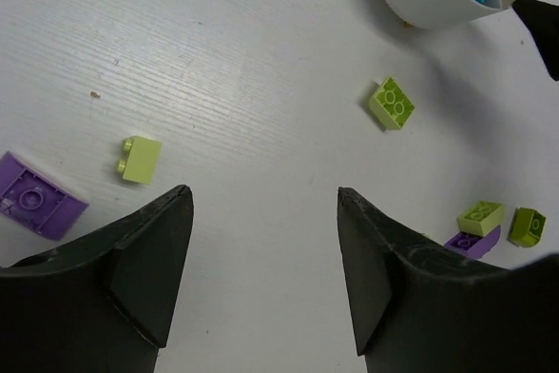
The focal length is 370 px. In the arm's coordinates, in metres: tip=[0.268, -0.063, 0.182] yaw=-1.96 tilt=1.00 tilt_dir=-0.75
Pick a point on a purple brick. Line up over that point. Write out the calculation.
Purple brick: at (12, 187)
Going straight down, the gripper lands at: (170, 177)
Error right in the image ≈ -0.104 m
Error up in the image ≈ -0.004 m
Image right, in the arm's axes = (cos(yaw), sin(yaw)) = (cos(-1.96), sin(-1.96)) = (-0.379, -0.925)
Image up, in the arm's axes = (-sin(yaw), cos(yaw)) = (0.925, -0.379)
Move = error right × image right + error up × image up = -0.104 × (-0.379, -0.925) + (-0.004) × (0.925, -0.379) = (0.036, 0.098) m
New position = tip + move = (0.268, -0.063) + (0.036, 0.098) = (0.304, 0.035) m
Distance to move = √(0.036² + 0.098²) = 0.104 m
Already lined up (within 0.02 m)? 0.104 ≥ 0.02, so no
